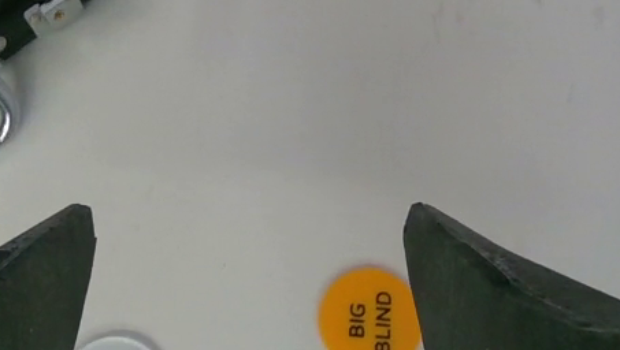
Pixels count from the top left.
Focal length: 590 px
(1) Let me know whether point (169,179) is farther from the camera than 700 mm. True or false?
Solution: False.
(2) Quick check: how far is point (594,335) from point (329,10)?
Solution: Approximately 276 mm.
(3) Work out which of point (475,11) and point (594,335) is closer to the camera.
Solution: Point (594,335).
